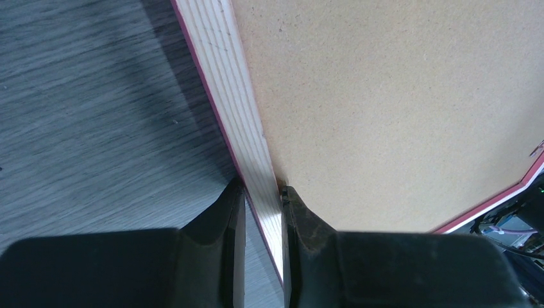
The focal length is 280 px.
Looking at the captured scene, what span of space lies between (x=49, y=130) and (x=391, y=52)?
143mm

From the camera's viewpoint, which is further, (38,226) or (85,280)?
(38,226)

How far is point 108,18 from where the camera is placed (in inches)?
3.28

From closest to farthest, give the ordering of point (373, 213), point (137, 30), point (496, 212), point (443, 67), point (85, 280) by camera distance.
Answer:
point (85, 280) → point (137, 30) → point (443, 67) → point (373, 213) → point (496, 212)

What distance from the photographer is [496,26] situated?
145 mm

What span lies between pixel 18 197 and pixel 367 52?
0.509 ft

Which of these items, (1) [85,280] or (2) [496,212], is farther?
(2) [496,212]

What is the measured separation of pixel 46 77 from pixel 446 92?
0.191 m

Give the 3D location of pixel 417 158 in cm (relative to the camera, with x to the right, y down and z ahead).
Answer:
(10.4, 0.3, 19.8)

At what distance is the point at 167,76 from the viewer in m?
0.101

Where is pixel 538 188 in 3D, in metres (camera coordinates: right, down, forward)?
(0.394, 0.051, 0.406)

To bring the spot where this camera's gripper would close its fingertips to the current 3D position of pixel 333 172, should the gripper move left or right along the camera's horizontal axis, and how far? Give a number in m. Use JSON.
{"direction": "right", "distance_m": 0.041}

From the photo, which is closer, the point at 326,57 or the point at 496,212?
the point at 326,57

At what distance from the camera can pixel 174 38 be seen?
0.311 feet

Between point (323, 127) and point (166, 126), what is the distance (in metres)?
0.075

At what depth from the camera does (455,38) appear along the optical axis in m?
0.138

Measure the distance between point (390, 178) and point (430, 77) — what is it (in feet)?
0.256

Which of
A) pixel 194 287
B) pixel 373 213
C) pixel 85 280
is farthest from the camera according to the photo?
pixel 373 213

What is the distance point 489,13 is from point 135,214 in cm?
20.3

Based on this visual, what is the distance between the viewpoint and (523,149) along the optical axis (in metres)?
0.271

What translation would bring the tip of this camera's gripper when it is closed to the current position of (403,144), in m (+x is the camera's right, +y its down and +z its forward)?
(0.089, -0.025, 0.030)

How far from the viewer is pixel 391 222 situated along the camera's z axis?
0.250 m

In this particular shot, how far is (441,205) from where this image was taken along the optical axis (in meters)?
0.273

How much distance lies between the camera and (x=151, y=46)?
3.66 inches

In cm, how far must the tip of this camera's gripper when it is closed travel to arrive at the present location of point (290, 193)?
2.8

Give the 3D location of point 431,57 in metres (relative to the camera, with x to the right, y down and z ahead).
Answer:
(0.082, -0.050, 0.140)

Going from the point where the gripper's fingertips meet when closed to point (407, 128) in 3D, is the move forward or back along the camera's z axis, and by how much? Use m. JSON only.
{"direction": "forward", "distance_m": 0.021}
